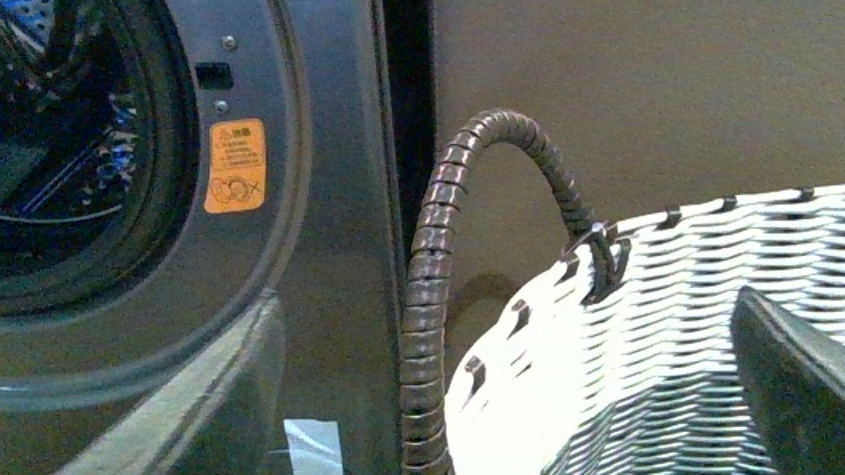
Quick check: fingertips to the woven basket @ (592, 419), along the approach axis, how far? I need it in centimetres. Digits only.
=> 14.7
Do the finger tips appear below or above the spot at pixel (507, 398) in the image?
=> above
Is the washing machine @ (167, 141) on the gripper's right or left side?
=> left
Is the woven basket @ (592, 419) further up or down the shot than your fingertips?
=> down
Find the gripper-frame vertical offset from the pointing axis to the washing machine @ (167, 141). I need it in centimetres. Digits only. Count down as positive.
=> 10.3
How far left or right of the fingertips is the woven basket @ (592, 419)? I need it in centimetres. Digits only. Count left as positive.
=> -7.3
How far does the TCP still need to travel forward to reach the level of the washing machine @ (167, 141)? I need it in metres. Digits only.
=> 0.248
